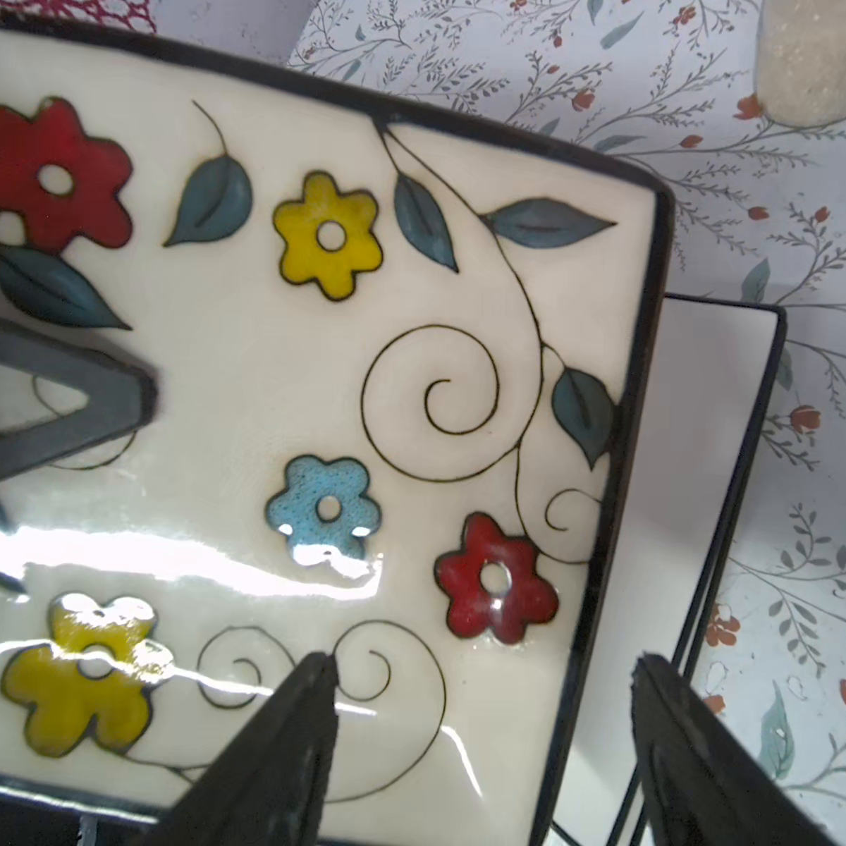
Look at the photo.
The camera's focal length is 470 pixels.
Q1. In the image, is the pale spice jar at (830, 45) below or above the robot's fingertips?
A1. In the image, the pale spice jar at (830, 45) is above the robot's fingertips.

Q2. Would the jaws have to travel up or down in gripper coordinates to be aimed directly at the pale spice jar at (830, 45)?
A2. Go up.

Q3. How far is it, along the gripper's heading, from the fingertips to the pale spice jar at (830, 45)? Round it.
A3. Still 0.19 m.

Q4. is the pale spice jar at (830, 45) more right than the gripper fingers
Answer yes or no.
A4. Yes

